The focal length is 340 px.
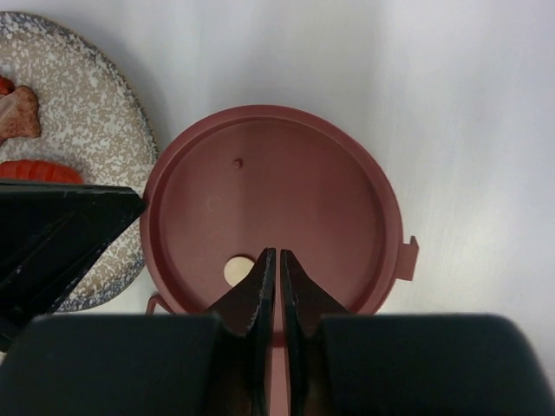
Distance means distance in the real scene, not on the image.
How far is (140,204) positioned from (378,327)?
0.172 meters

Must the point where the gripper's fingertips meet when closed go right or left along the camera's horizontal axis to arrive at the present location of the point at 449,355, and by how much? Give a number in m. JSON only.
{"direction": "right", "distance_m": 0.018}

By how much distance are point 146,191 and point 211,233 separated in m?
0.045

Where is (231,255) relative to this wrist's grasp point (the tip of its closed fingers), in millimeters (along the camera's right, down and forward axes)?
(-28, 7, 54)

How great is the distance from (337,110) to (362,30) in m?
0.060

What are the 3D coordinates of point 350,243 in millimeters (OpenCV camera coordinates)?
(38, 17, 187)

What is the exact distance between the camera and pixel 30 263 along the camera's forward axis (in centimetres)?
14.3

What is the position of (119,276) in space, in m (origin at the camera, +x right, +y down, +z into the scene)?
(-0.152, 0.061, 0.318)

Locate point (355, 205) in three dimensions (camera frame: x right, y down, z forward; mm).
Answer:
(40, -3, 181)

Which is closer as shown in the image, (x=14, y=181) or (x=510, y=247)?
(x=14, y=181)

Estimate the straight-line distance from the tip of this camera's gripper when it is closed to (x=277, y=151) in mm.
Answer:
61

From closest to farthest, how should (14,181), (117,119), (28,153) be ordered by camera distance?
(14,181) < (117,119) < (28,153)

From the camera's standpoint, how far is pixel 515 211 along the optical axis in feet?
0.838

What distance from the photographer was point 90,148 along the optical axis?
0.306 m

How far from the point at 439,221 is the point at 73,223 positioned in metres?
0.248

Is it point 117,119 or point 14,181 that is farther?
point 117,119

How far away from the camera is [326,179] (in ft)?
0.591

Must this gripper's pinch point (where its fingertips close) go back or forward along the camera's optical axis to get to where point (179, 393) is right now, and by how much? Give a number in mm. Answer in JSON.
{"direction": "back", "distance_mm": 115}

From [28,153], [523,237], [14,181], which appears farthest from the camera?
[28,153]

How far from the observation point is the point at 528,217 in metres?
0.254

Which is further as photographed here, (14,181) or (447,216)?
(447,216)

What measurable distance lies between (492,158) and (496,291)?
0.107 metres

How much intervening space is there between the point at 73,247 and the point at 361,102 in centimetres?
21.5

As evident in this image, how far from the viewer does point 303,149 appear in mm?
178

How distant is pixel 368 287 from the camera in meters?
0.189

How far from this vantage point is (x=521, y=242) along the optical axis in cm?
25.9

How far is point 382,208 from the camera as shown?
176 millimetres
